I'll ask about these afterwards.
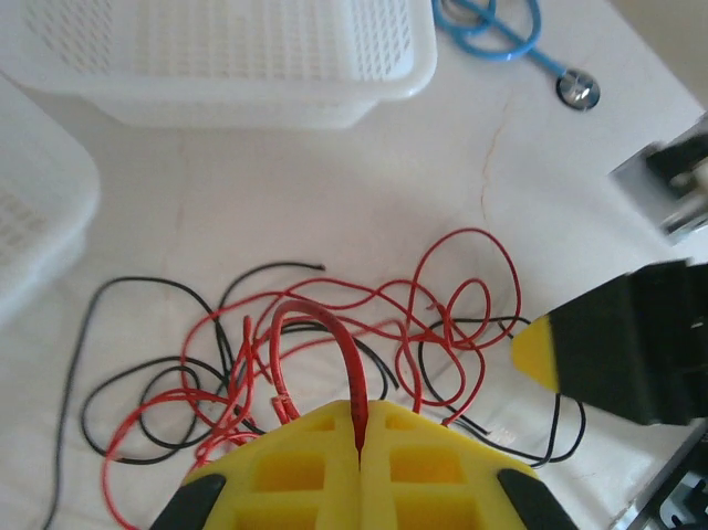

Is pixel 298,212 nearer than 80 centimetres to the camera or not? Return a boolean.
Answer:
true
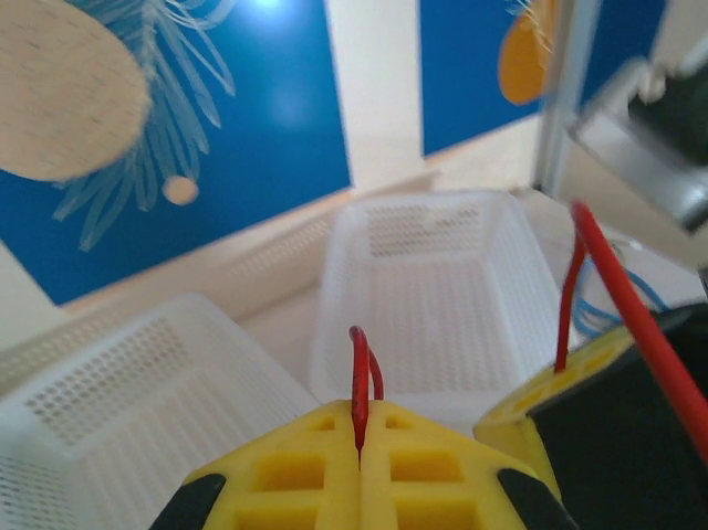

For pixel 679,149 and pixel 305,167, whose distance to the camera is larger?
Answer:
pixel 305,167
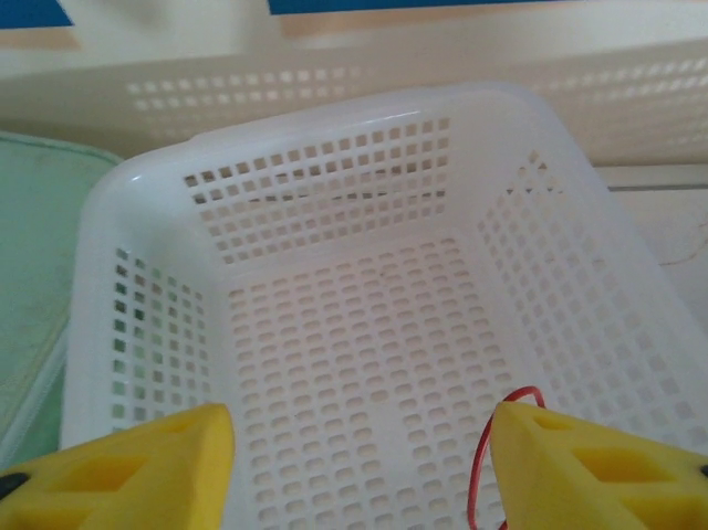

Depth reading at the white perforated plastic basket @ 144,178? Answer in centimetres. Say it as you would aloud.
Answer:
twenty-four centimetres
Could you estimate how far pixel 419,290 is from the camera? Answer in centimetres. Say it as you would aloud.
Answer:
thirty centimetres
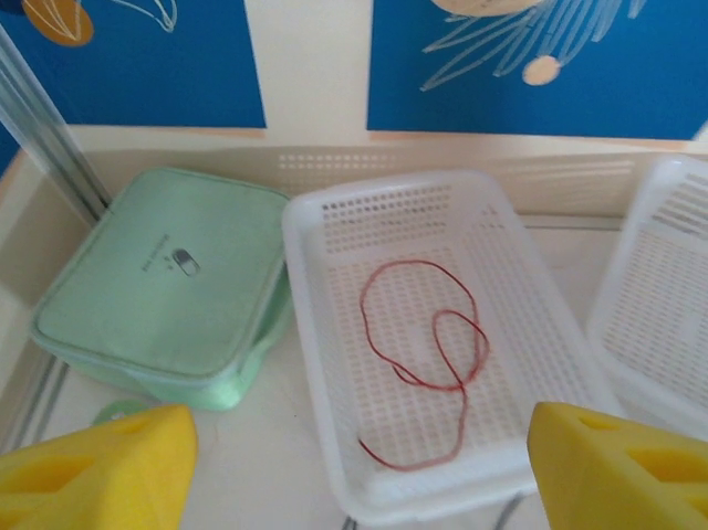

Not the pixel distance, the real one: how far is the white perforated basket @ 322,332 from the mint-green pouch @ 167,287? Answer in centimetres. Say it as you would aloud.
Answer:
seventeen centimetres
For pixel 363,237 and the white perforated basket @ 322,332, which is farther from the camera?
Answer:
pixel 363,237
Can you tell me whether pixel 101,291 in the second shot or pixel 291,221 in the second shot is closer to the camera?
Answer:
pixel 101,291 in the second shot
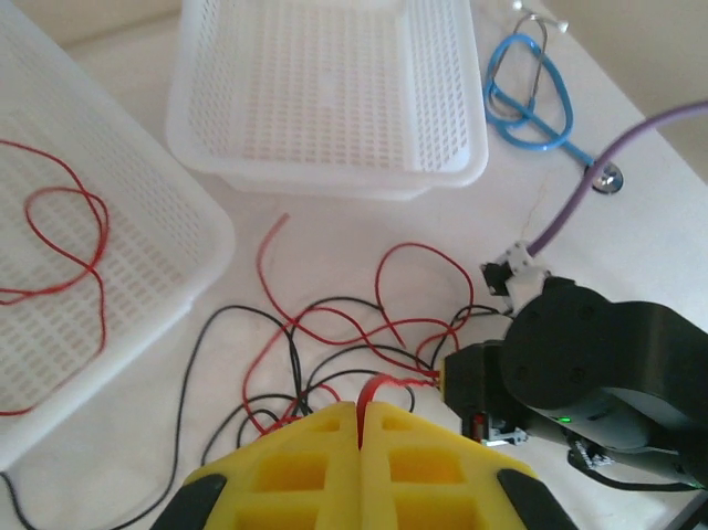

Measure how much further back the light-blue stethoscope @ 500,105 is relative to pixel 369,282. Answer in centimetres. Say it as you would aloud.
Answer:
ten centimetres
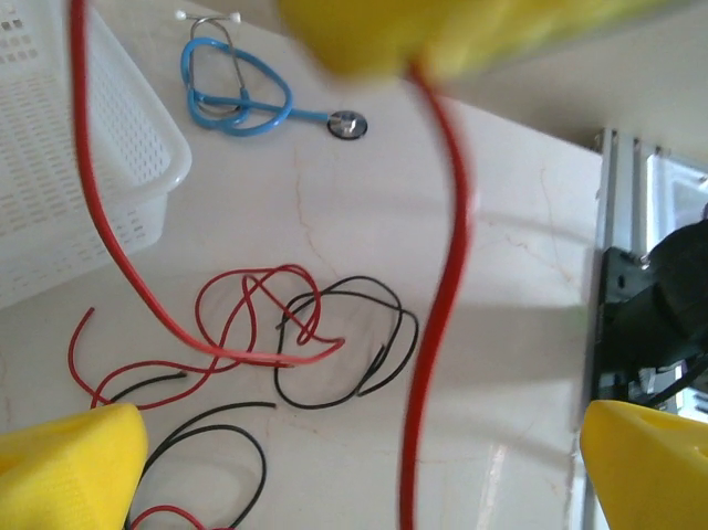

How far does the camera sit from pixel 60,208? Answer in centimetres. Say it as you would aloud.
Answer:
thirty-eight centimetres
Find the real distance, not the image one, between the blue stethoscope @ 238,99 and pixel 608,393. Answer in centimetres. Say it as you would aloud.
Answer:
forty-seven centimetres
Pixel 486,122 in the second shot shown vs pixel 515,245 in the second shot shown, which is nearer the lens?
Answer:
pixel 515,245 in the second shot shown
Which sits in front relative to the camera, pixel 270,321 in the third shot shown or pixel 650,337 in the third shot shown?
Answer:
pixel 650,337 in the third shot shown
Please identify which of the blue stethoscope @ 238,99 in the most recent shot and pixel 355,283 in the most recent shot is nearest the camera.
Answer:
pixel 355,283 in the most recent shot
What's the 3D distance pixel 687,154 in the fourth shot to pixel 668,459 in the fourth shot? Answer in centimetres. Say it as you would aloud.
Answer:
sixty-five centimetres
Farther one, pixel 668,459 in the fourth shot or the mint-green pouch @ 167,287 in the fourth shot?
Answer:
the mint-green pouch @ 167,287 in the fourth shot
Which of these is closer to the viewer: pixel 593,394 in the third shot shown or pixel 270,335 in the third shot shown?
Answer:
pixel 593,394 in the third shot shown
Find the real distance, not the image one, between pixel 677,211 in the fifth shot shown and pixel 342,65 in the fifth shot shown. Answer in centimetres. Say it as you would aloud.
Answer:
forty-three centimetres
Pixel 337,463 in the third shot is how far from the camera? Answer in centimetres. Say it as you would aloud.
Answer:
twenty-five centimetres
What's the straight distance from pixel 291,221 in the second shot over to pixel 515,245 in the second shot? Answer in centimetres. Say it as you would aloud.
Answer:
thirty-one centimetres
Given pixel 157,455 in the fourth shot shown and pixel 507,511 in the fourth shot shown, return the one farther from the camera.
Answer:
pixel 507,511 in the fourth shot shown
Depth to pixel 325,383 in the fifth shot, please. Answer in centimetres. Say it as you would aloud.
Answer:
thirty-nine centimetres
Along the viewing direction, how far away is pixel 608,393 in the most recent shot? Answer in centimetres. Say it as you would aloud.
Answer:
thirty-six centimetres
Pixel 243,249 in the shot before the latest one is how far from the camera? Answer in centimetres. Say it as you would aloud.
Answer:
forty-two centimetres
